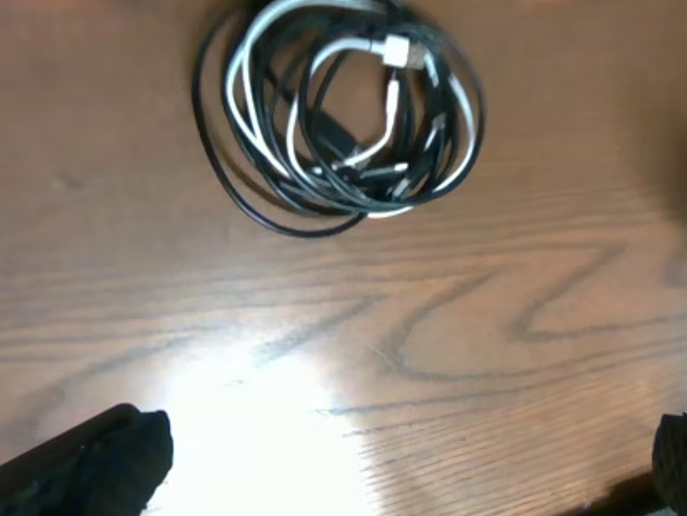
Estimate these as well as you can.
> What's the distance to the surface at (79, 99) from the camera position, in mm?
299 mm.
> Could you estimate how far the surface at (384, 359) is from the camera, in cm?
35.3 cm.
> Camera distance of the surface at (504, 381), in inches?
14.8 in.
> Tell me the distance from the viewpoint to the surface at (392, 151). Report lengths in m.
0.335 m.
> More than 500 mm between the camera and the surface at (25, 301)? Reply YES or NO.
NO.
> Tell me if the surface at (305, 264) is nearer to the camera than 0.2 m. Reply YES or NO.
NO.
